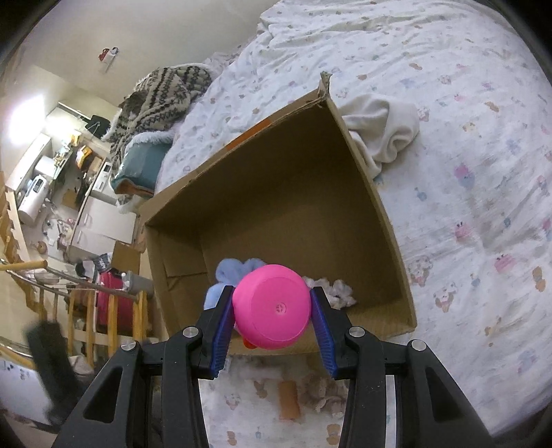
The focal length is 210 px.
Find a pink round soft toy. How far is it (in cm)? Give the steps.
Pixel: (272, 309)
Edge pixels: (234, 312), (311, 301)
Span in pixels = √((311 - 234)² + (312 - 301)²) = 78 px
Real span ≈ 4.0 cm
Depth = focal length · real span / span in pixels = 210 · 4.0 / 78 = 10.8 cm
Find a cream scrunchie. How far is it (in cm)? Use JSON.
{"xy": [336, 293], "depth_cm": 21.0}
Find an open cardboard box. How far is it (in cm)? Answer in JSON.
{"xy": [376, 192], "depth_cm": 12.2}
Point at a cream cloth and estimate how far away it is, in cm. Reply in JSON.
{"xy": [386, 131], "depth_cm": 19.6}
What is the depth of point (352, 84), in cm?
31.0
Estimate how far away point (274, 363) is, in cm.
24.2
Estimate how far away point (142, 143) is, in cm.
53.9
